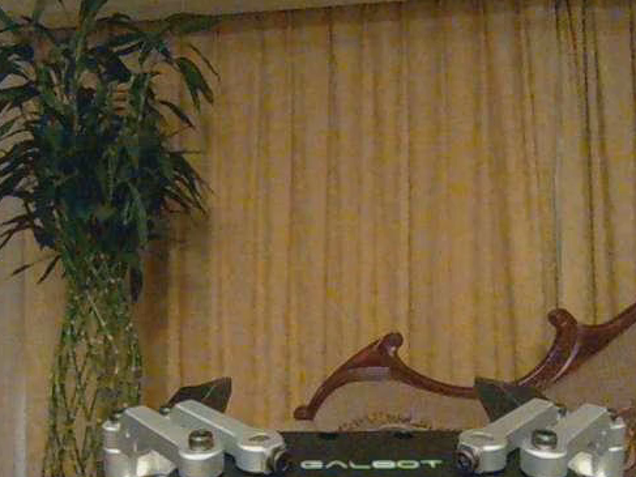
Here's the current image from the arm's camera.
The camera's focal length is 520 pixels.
distance from camera to point <244, 15> ... 2.48 m.
farther-by point <628, 110> vs point <334, 380> ... 0.46 m.
closer to camera (point <385, 51> vs point <146, 99>) ... Point <146, 99>.
lens-to-point <195, 79> distance ... 1.97 m.
